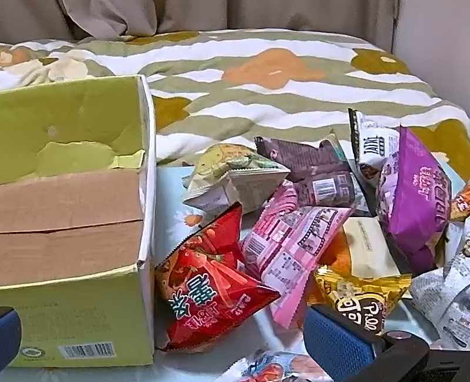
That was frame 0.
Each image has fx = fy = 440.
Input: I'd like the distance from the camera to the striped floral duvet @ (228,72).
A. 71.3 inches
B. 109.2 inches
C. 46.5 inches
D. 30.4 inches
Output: C
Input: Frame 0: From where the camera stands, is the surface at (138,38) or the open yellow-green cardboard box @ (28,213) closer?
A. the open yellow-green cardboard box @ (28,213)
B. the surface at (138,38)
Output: A
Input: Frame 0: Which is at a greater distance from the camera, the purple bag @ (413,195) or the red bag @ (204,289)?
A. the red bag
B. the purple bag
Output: B
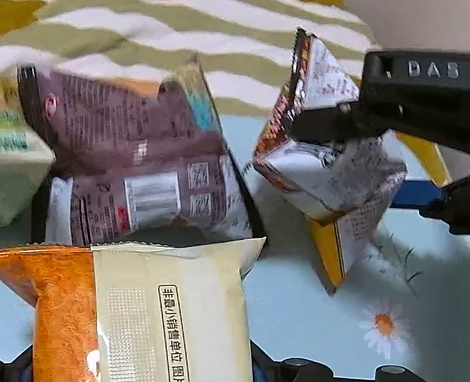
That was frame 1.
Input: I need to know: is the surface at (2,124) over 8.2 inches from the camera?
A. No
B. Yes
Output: A
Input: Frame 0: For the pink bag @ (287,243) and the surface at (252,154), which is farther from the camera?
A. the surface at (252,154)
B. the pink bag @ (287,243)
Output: A
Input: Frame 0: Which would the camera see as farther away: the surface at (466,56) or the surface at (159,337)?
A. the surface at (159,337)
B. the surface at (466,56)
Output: B
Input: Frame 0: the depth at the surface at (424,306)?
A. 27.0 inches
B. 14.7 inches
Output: B
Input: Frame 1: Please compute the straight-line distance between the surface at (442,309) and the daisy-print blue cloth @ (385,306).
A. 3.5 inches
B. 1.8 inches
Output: B
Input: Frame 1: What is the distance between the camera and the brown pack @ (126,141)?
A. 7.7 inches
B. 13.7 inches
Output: A
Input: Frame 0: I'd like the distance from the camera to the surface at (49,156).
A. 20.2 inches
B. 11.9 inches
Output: A
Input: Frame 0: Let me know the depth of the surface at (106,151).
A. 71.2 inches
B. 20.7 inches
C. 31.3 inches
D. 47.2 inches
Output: B
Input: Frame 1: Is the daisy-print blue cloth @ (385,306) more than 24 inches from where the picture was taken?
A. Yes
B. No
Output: B
